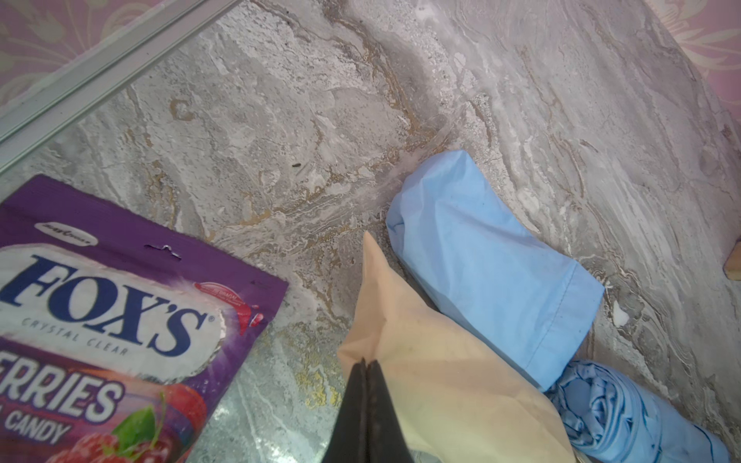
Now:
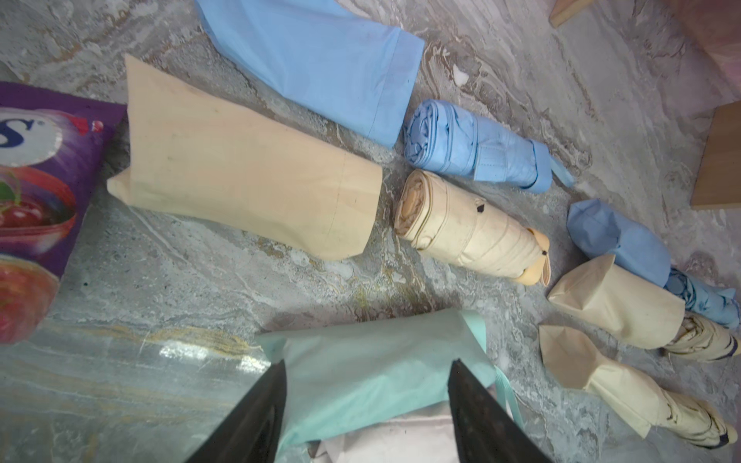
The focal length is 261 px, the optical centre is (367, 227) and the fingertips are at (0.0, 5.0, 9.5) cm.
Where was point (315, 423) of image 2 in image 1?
out of view
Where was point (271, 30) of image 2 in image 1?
[454, 246]
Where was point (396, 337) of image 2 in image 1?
out of view
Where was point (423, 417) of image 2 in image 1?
out of view
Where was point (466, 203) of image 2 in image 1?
out of view
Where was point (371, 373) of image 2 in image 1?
out of view
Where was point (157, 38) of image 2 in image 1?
[339, 218]
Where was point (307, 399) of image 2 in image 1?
out of view
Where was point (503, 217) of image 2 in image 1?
out of view
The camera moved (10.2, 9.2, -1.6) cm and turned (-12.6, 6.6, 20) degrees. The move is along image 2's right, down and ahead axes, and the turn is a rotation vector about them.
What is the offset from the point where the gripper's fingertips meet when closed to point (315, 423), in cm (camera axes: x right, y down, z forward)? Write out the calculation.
In image 1: out of view, so can't triangulate
Depth ≈ 16.0 cm
Right of the camera ≈ -3.2 cm
Down from the camera ≈ 11.3 cm
Offset = (right, down, depth) - fingertips = (-3.2, 11.3, 16.0) - (0.0, 5.0, 9.5) = (-3.2, 6.3, 6.5) cm
Between the fingers? no
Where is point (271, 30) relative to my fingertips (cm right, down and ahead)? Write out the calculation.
In image 1: (454, 246)
Lens distortion: small
Corrected for the turn = (454, 246) rotated by (12.6, -6.6, -20) degrees = (415, 164)
Shift in x = 415 - 271 = 144 px
Pixels from centre = 415 - 367 = 48 px
Depth = (focal length · move right - pixels from centre · move ahead) / shift = (261 · 10.2 - 48 · (-1.6)) / 144 = (2662.2 - (-76.8)) / 144 = 2739 / 144 = 19.0 cm
Right of the camera ≈ -7.1 cm
Down from the camera ≈ -13.5 cm
Offset = (right, down, depth) - fingertips = (-7.1, -13.5, 19.0) - (0.0, 5.0, 9.5) = (-7.1, -18.5, 9.5) cm
Between the fingers? no
